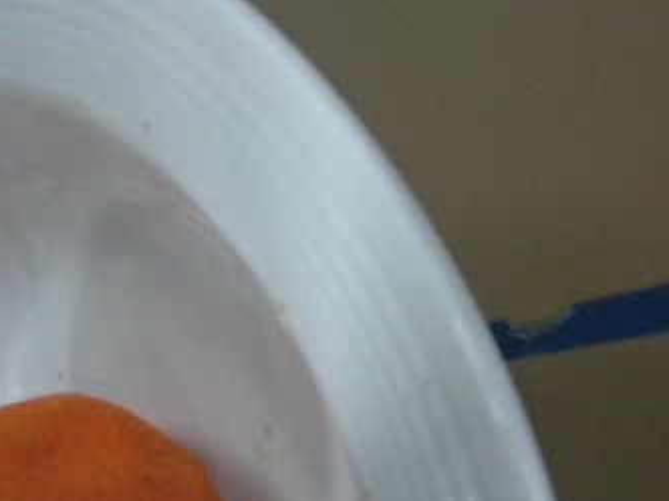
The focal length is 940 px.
Along the viewing direction, how far away is pixel <283, 95>? Reply in plain English.
128 mm, roughly.
Based on this photo, what's the distance between pixel <283, 95> and pixel <79, 316>? Reply in plain English.
I'd say 91 mm.
Which is closest to the camera between pixel <79, 316> and pixel <218, 220>? Reply in plain English.
Pixel <218, 220>.
What's the z-distance of pixel <289, 493> from the camera? Reply in plain English.
It's roughly 168 mm from the lens.
Depth order question: does pixel <597, 475> come after pixel <160, 469> going away from the camera? Write 1 for yes and 0 for no.
1
Please tell me the depth of pixel <663, 91> as seen from the camera. Reply in plain English.
190 mm or so.
